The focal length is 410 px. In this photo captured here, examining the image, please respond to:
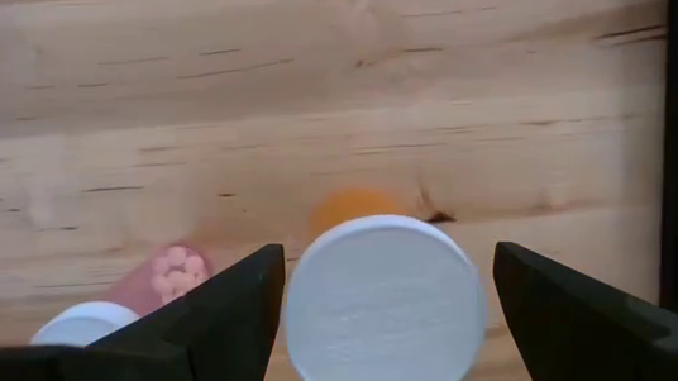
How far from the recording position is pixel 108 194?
152 millimetres

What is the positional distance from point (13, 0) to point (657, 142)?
0.780ft

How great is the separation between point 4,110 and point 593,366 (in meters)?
0.19

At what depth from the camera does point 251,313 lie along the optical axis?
0.266ft

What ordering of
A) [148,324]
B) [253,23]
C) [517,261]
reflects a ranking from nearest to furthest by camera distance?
1. [148,324]
2. [517,261]
3. [253,23]

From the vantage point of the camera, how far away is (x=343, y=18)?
0.472 feet

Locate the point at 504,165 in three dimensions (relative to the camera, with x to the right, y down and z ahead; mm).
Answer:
(63, -10, 152)

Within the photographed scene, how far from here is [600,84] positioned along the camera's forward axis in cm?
14.8

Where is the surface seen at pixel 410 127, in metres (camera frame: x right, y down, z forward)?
(0.026, -0.023, 0.150)

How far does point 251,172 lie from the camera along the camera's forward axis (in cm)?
15.2

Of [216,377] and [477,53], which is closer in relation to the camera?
[216,377]

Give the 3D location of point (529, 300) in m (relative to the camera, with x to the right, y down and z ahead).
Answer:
(0.041, 0.023, 0.085)

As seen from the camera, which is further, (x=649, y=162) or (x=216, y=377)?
(x=649, y=162)

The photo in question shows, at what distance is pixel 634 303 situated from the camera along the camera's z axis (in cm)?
6.7

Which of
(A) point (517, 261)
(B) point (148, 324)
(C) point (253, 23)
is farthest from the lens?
(C) point (253, 23)

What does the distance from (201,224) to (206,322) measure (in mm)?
94

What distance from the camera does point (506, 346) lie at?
6.45 inches

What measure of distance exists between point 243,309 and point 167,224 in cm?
9.0

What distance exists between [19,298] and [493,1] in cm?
20.6

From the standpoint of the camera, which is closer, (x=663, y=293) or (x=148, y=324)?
(x=148, y=324)

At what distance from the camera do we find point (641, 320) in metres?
0.06

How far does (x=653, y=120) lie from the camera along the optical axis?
0.15 meters
